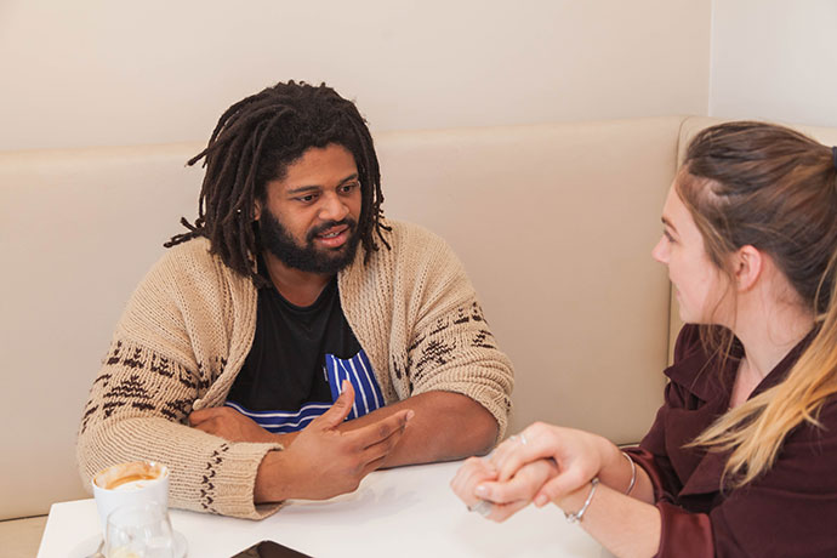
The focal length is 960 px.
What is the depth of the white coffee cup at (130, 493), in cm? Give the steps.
Endpoints: (95, 503), (168, 475)
Physical size: about 8.5 cm
Apparent size = sqrt((168 - 95)^2 + (503 - 475)^2) = 78 px
Distance from the camera = focal length * physical size / apparent size = 960 * 8.5 / 78 = 104.6 cm
